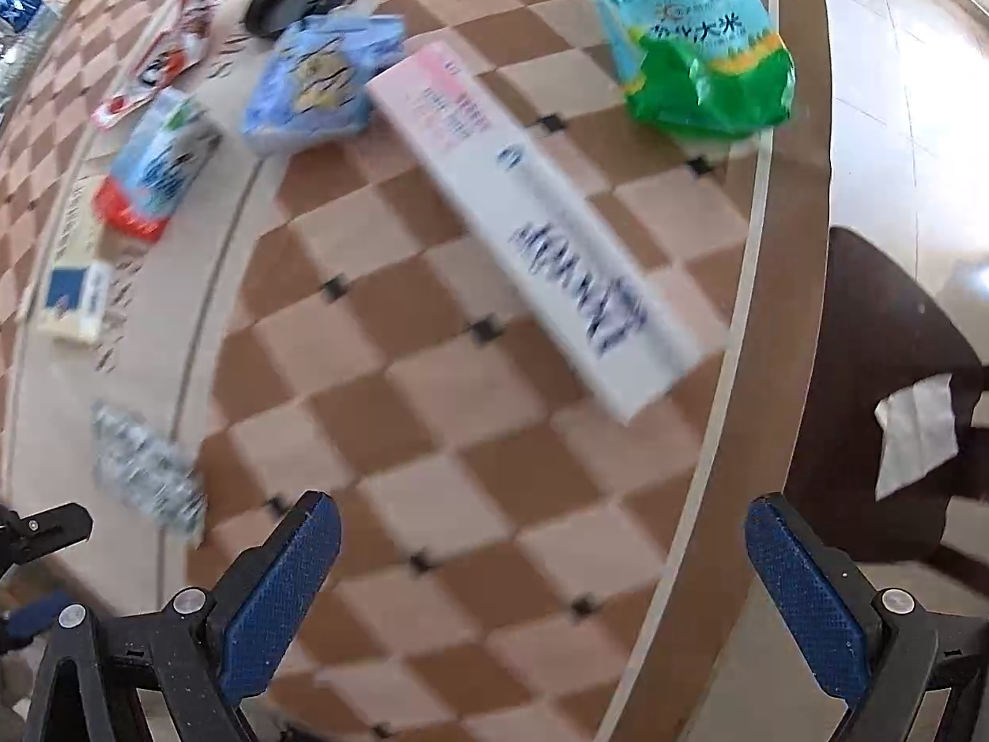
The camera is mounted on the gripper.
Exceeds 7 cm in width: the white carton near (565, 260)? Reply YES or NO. NO
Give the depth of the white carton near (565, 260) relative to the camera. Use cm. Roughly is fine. roughly 21 cm
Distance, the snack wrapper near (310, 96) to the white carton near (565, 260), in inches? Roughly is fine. roughly 8 in
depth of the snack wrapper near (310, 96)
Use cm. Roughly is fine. roughly 26 cm
